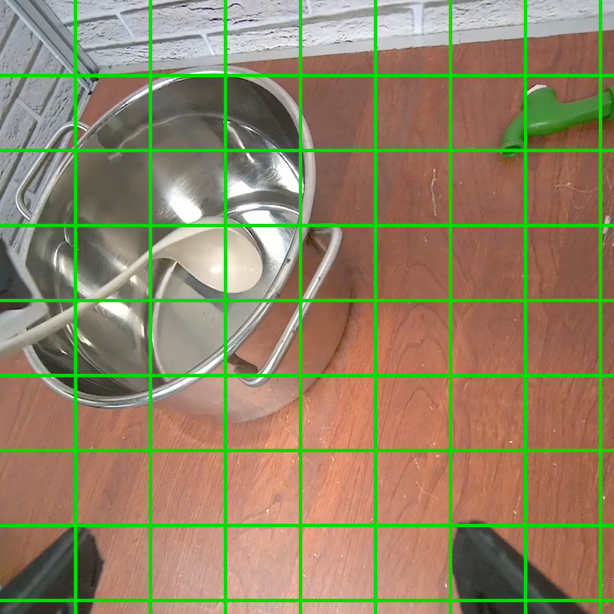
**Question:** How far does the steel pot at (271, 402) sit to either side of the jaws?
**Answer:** 0.010 m to the left

